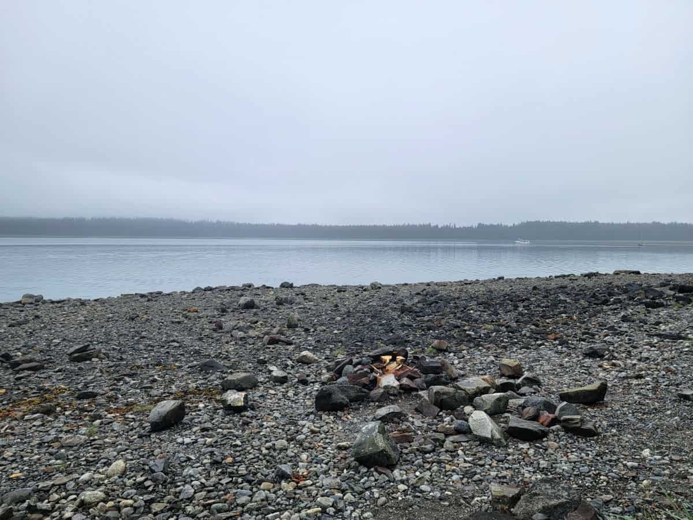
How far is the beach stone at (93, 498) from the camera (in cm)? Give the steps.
Opposite edges: (78, 498), (105, 496)
Physical size ≈ 29.1 cm
Size in the image = √((105 - 78)² + (498 - 496)²) = 27 px
Focal length ≈ 410 px
Depth = focal length × physical size / size in the image = 410 × 29.1 / 27 = 441.9 cm
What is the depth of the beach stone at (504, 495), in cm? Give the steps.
Opposite edges: (489, 490), (524, 490)
Physical size ≈ 35.6 cm
Size in the image = 524 - 489 = 35 px
Depth = focal length × physical size / size in the image = 410 × 35.6 / 35 = 417.0 cm
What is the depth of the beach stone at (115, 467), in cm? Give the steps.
Opposite edges: (107, 468), (126, 468)
Physical size ≈ 22.0 cm
Size in the image = 126 - 107 = 19 px
Depth = focal length × physical size / size in the image = 410 × 22.0 / 19 = 474.7 cm
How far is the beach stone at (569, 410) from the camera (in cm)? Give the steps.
Opposite edges: (554, 413), (581, 412)
Physical size ≈ 37.9 cm
Size in the image = √((581 - 554)² + (413 - 412)²) = 27 px
Depth = focal length × physical size / size in the image = 410 × 37.9 / 27 = 575.5 cm
